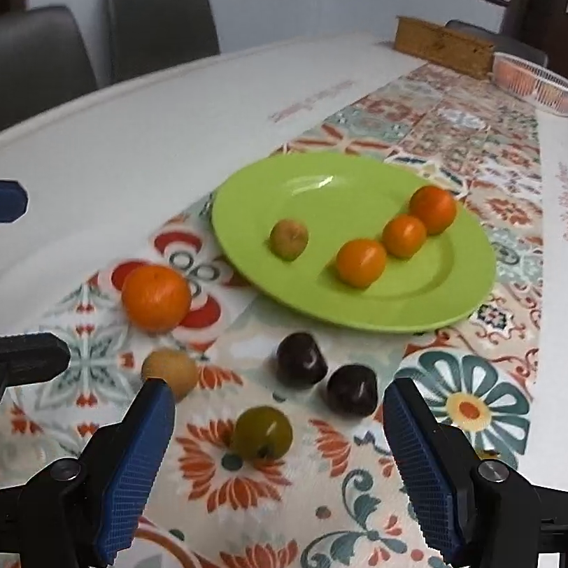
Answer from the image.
Query: Sweeping across the image from its right edge, which of the green tomato seen at <263, 430> or the tan fruit seen at <173, 367> would the gripper draw level with first?
A) the tan fruit
B) the green tomato
Result: B
Query: Sweeping your eyes across this photo in one direction, from which side, left or right, should you start so that the tan fruit seen at <173, 367> is seen before the green tomato seen at <263, 430>?
A) right
B) left
Result: B
Query: Imagine walking toward the camera from a point far beyond both objects along its line of sight. Which would you reach second, the green tomato seen at <263, 430> or the smaller fruit seen at <360, 263>?
A) the green tomato
B) the smaller fruit
Result: A
Query: Ranking the objects by how close they appear to the image's bottom edge, closest first, does the green tomato seen at <263, 430> rank above the smaller fruit seen at <360, 263>?
A) no
B) yes
Result: B
